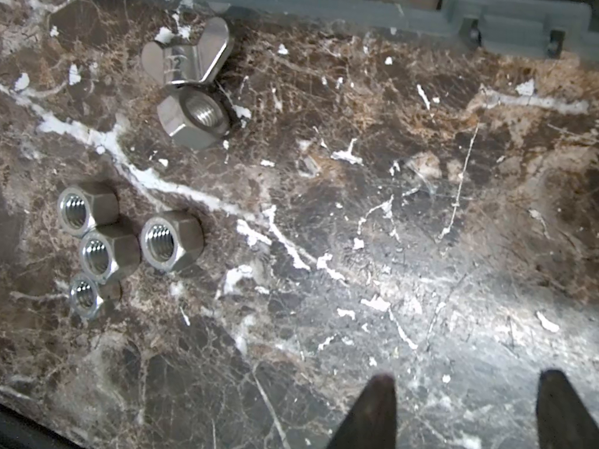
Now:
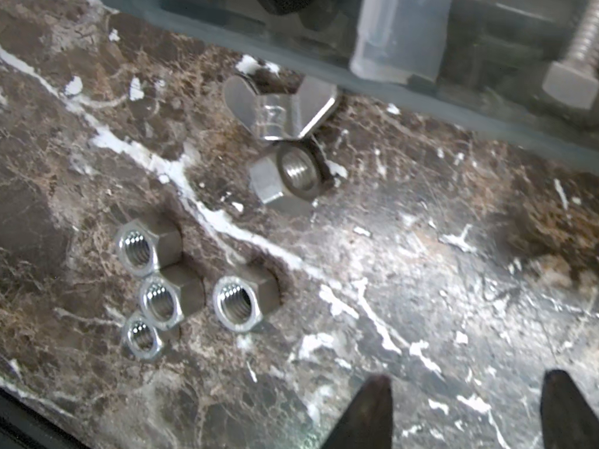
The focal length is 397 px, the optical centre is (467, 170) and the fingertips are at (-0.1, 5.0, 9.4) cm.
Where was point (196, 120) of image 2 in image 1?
[125, 92]
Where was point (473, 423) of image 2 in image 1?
[377, 323]
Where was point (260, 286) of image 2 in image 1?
[181, 224]
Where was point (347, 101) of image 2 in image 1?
[245, 51]
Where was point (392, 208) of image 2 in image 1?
[290, 137]
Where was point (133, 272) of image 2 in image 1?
[74, 235]
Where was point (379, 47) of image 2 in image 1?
out of view
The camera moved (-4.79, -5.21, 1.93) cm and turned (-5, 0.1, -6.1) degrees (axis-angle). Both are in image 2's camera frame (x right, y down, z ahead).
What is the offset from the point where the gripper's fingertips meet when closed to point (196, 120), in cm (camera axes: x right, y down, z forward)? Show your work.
In image 1: (125, 92)
Lens distortion: small
Corrected for the turn = (125, 92) rotated by (5, -0.1, 6.1) degrees = (127, 18)
Shift in y = 18 - 120 = -102 px
Pixels from centre = 18 - 170 = -152 px
Depth = (focal length · move down - pixels from centre · move ahead) / shift = (397 · (-5.21) - (-152) · 1.93) / (-102) = (-2068.37 - (-293.36)) / (-102) = -1775.01 / (-102) = 17.4 cm
Right of the camera = (x - centre x) · depth / focal length = (196 - 467) · 17.4 / 397 = -11.9 cm
Down from the camera = (y - centre y) · depth / focal length = (120 - 170) · 17.4 / 397 = -2.2 cm
Offset = (right, down, depth) - fingertips = (-11.9, -2.2, 17.4) - (-0.1, 5.0, 9.4) = (-11.8, -7.2, 8.0) cm
Would the fingertips close on that exact spot? no
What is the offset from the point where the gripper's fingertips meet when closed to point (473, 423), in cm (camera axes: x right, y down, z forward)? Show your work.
In image 1: (377, 323)
Lens distortion: small
Corrected for the turn = (377, 323) rotated by (5, -0.1, 6.1) degrees = (365, 274)
Shift in y = 274 - 423 = -149 px
Pixels from centre = 274 - 170 = 104 px
Depth = (focal length · move down - pixels from centre · move ahead) / shift = (397 · (-5.21) - 104 · 1.93) / (-149) = (-2068.37 - 200.72) / (-149) = -2269.09 / (-149) = 15.2 cm
Right of the camera ≈ 0.2 cm
Down from the camera ≈ 9.1 cm
Offset = (right, down, depth) - fingertips = (0.2, 9.1, 15.2) - (-0.1, 5.0, 9.4) = (0.3, 4.1, 5.8) cm
Would the fingertips close on that exact spot? no
